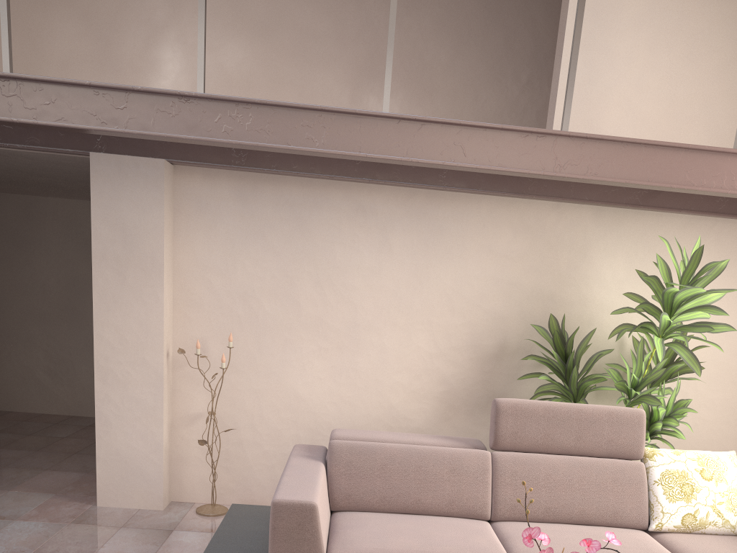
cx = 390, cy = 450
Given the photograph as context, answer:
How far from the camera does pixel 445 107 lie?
5.42 m

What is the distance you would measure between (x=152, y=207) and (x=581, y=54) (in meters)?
2.63

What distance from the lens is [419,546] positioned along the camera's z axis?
2.72 metres

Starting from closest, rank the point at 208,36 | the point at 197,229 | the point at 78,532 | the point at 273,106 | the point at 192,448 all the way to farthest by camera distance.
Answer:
1. the point at 273,106
2. the point at 78,532
3. the point at 197,229
4. the point at 192,448
5. the point at 208,36

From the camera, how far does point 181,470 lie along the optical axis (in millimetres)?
4165

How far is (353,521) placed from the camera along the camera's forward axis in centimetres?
295

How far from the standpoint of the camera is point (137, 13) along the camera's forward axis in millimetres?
5146

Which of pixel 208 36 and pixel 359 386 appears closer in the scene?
pixel 359 386

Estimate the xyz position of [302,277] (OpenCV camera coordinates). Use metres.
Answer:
(-0.53, -1.04, 3.93)

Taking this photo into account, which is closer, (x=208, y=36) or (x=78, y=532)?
(x=78, y=532)

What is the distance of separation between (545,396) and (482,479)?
1242mm

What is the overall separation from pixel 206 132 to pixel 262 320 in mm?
1147

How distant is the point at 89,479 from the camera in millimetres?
4516

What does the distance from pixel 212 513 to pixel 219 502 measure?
0.23 m

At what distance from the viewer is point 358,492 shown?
122 inches

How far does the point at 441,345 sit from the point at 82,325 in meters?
3.96

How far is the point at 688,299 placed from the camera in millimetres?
3441

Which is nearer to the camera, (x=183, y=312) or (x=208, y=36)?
(x=183, y=312)

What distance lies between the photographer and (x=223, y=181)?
12.4 feet

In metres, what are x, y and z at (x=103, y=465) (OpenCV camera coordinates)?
(-1.74, 0.09, 3.95)

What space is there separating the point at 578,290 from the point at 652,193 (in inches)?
27.4

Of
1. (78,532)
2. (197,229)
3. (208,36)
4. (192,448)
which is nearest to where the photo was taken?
(78,532)

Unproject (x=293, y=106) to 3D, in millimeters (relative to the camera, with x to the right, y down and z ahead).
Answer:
(-453, -1604, 3038)
